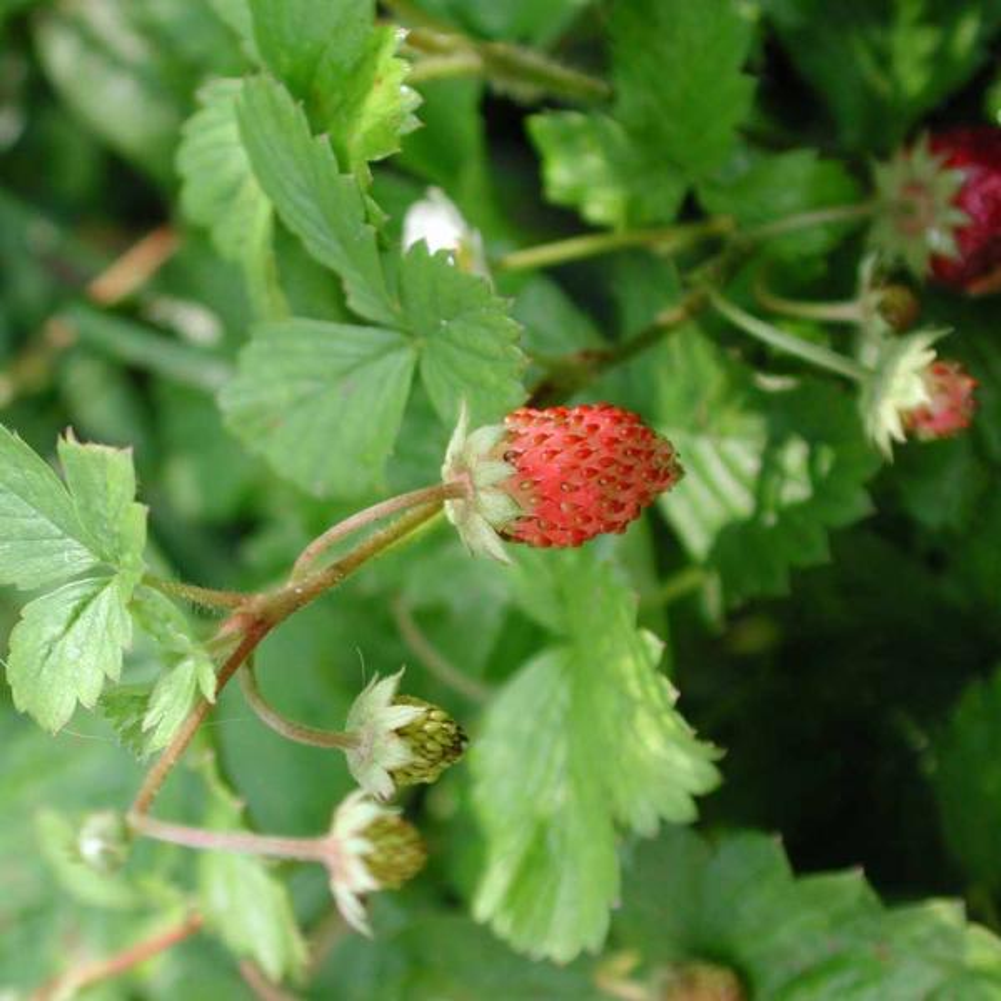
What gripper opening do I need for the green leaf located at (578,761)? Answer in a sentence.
The true width of the green leaf located at (578,761) is 0.022 m.
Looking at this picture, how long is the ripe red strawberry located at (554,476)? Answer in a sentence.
The object referred to as the ripe red strawberry located at (554,476) is roughly 0.017 m long.
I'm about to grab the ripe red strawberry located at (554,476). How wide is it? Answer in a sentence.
Edge to edge, the ripe red strawberry located at (554,476) spans 0.010 m.
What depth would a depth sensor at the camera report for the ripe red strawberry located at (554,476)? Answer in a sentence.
The estimated depth of the ripe red strawberry located at (554,476) from the camera is 0.160 m.
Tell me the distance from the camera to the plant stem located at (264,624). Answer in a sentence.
Relative to the camera, the plant stem located at (264,624) sits at a depth of 0.161 m.
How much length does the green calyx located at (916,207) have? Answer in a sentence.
In the real world, the longest dimension of the green calyx located at (916,207) is about 0.012 m.
